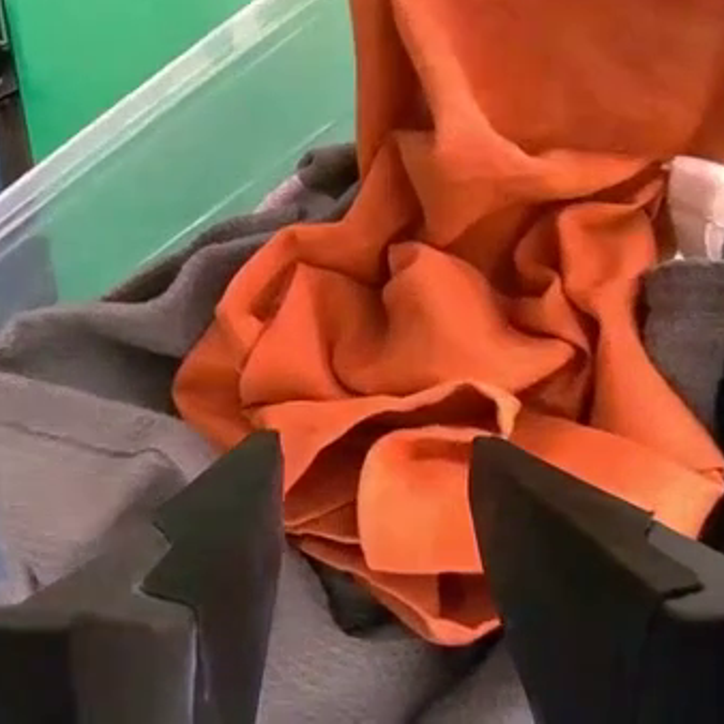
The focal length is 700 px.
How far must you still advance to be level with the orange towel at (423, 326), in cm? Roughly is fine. about 6 centimeters
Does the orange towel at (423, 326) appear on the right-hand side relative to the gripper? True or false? true
